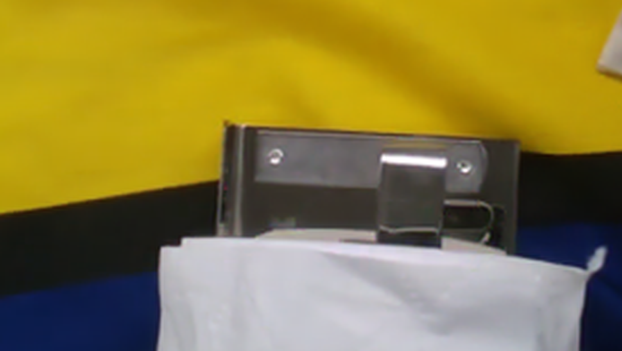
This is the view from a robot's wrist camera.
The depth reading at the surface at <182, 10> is 35.1cm.
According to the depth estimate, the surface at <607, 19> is 35.6cm from the camera.
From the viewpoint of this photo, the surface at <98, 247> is 34.8cm away.
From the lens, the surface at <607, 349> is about 34.9cm away.
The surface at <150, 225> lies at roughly 34.9cm from the camera.
